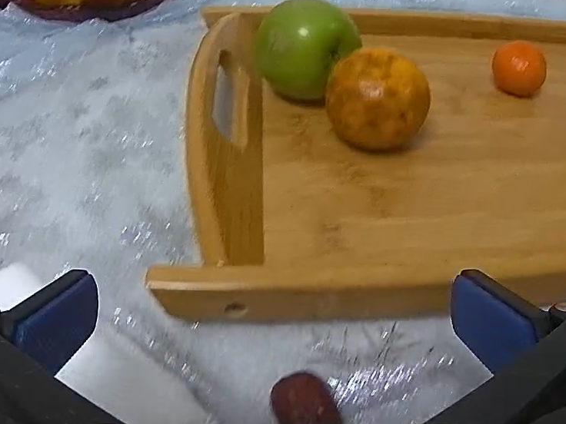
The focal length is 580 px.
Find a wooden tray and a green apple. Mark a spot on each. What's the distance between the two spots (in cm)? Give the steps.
Wooden tray: at (534, 193), depth ≈ 26.9 cm
Green apple: at (304, 38), depth ≈ 30.2 cm
Gap in the image plane ≈ 14.1 cm
Depth gap = 30.2 - 26.9 = 3.3 cm
Total distance = √(gap in the image plane² + depth gap²) = √(14.1² + 3.3²) = 14.5 cm
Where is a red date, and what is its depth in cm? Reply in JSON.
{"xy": [304, 405], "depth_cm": 17.3}
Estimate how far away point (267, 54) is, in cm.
31.1
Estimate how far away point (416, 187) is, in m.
0.271
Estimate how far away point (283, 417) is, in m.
0.173
